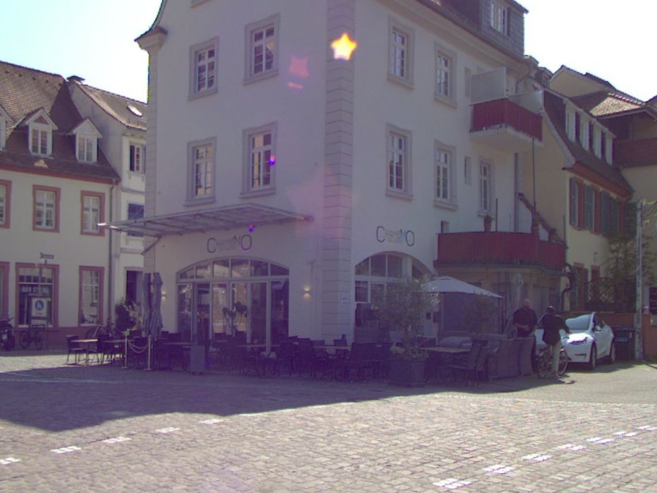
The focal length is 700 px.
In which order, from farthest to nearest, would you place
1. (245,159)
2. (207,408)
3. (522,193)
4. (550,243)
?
(522,193), (550,243), (245,159), (207,408)

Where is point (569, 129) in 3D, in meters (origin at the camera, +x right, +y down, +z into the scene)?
(9.22, -4.32, 29.45)

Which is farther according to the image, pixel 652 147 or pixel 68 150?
pixel 652 147

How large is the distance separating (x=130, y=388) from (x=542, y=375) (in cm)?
1060

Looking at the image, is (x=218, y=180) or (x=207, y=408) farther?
(x=218, y=180)

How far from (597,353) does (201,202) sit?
12.5 m

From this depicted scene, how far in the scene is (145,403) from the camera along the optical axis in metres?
10.1

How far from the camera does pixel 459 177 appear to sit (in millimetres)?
24410

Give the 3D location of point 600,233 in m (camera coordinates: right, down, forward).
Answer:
(11.00, -0.43, 30.86)

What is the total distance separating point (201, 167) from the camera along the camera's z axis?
23.7m

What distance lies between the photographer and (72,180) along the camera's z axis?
31.4m

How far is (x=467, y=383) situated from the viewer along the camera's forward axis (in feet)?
51.7

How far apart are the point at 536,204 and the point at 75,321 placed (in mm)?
20183

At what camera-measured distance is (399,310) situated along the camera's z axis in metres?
15.0

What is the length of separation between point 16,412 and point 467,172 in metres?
19.2

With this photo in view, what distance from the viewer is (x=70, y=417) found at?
8.70 metres

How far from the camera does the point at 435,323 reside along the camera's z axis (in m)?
22.9

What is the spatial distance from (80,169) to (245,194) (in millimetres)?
13659

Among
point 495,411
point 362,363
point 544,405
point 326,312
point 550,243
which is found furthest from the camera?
point 550,243

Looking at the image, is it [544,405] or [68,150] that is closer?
[544,405]

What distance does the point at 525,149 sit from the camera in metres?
28.7

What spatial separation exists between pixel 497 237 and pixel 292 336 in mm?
7365

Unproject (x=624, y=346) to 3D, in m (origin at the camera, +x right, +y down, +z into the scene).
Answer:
(9.80, 3.29, 25.09)
